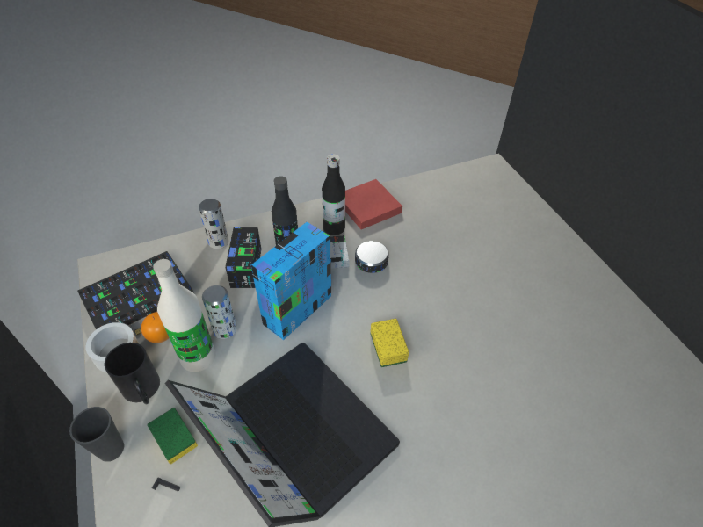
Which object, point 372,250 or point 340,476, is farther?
point 372,250

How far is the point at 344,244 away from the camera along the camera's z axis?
1.316 metres

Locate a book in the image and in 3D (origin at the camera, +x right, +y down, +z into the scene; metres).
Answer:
(127, 293), at (-0.528, 0.072, 1.212)

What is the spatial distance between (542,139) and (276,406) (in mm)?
1004

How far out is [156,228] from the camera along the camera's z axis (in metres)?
2.292

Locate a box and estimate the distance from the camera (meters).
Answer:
[242, 256], 1.211 meters

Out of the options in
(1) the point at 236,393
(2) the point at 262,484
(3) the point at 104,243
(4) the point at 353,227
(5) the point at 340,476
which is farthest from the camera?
(3) the point at 104,243

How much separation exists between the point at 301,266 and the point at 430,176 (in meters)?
0.656

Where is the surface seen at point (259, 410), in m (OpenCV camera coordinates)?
(-0.184, 0.294, 1.026)

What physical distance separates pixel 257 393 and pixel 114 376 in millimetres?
274

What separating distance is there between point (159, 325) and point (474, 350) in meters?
0.690

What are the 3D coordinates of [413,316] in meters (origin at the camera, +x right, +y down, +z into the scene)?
(0.145, 0.124, 1.201)

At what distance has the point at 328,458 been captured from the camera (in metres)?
0.964

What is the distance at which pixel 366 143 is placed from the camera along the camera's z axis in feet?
9.003

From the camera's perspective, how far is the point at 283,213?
47.52 inches

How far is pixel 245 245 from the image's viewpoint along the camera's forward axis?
1.236 metres

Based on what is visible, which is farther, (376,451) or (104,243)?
(104,243)

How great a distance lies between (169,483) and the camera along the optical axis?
3.066ft

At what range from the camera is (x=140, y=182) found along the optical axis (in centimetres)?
250.3

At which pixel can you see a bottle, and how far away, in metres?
[333,198], 1.279 metres
